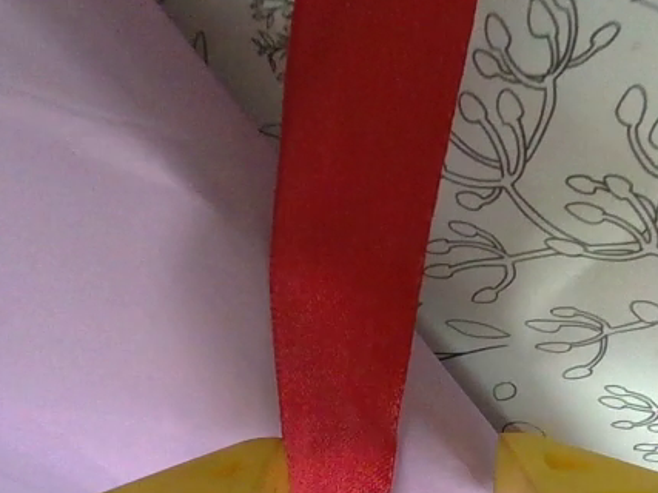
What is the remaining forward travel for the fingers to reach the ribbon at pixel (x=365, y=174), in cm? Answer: 1.2
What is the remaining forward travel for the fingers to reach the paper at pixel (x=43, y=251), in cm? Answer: 2.6
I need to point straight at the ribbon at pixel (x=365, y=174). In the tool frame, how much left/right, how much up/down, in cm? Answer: left: 0.4 and up: 4.3
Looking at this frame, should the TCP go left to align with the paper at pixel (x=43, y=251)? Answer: yes
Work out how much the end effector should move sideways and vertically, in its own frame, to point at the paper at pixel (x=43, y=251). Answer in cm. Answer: left: 6.1 and up: 2.4
